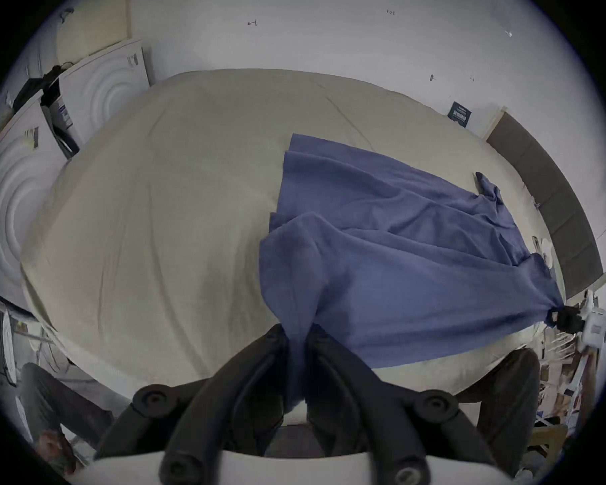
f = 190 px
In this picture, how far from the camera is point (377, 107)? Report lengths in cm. ~46.5 cm.
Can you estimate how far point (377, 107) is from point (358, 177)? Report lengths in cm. ~44.0 cm.
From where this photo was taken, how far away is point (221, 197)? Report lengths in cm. ~21.0 cm.
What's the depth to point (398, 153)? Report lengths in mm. ~319 mm.
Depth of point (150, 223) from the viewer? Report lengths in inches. ~7.1 in.
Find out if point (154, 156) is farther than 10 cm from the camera Yes.
